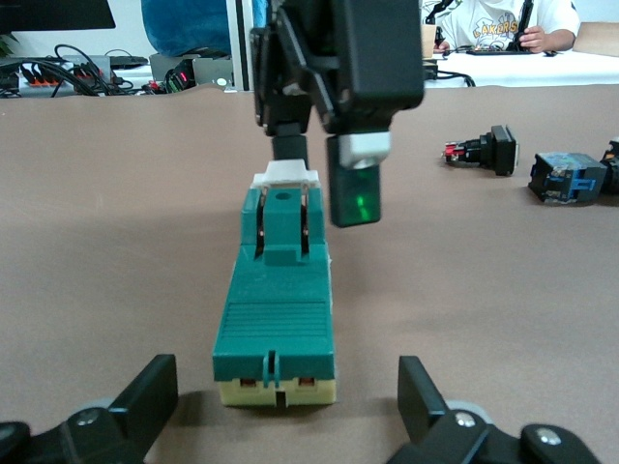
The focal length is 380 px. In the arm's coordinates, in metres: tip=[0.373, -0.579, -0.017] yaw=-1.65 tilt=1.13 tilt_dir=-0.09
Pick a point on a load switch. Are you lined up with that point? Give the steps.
Load switch: pixel (277, 307)
Going straight down, the gripper lands at: (289, 377)
Gap right in the picture ≈ -0.003 m
Gap up in the picture ≈ 0.005 m
Picture right, in the arm's axes = (cos(yaw), sin(yaw)) = (cos(-1.65), sin(-1.65)) = (-0.079, -0.997)
Picture up, in the arm's axes = (-sin(yaw), cos(yaw)) = (0.997, -0.079)
Move = gap right × picture right + gap up × picture up = -0.003 × (-0.079, -0.997) + 0.005 × (0.997, -0.079) = (0.005, 0.003) m
Goal = tip + move = (0.373, -0.579) + (0.005, 0.003) = (0.378, -0.576) m
Length of the move = √(0.005² + 0.003²) = 0.006 m
Lined up (within 0.02 m)? 0.006 < 0.02, so yes
